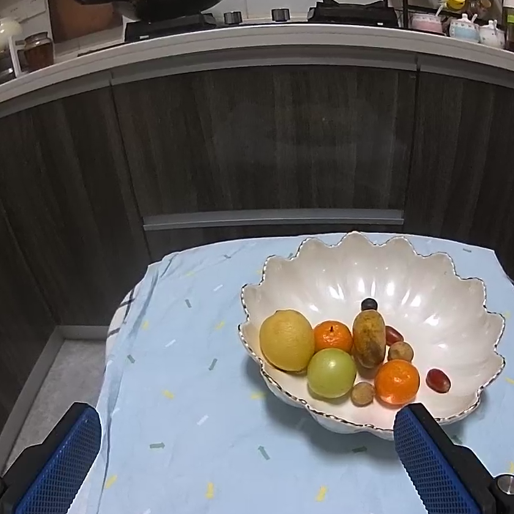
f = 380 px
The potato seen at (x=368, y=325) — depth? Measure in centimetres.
The depth is 37 centimetres.
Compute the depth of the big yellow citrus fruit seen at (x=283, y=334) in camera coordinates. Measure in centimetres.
36 centimetres from the camera.
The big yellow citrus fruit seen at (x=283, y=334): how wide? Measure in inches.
It measures about 2 inches.
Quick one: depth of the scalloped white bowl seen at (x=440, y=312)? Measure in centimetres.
41 centimetres, roughly.
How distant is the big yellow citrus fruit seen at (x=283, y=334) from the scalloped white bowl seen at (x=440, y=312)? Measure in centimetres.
Around 21 centimetres.
